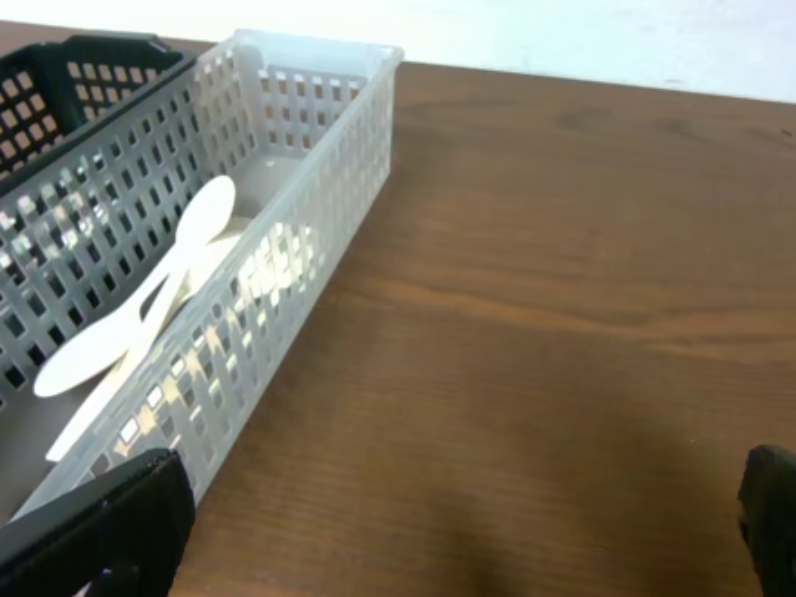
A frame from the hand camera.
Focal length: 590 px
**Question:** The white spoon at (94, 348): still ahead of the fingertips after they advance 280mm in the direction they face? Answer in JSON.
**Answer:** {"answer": false}

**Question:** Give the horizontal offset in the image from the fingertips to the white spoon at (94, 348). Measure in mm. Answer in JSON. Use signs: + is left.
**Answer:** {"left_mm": 177}

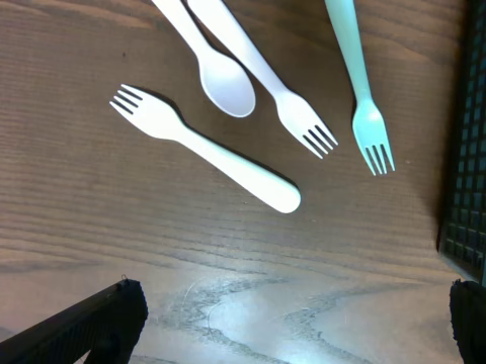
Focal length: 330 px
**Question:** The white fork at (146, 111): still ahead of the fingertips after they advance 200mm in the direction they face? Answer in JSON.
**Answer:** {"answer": false}

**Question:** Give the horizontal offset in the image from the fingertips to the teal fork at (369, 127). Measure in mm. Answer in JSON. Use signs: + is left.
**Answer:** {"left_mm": -60}

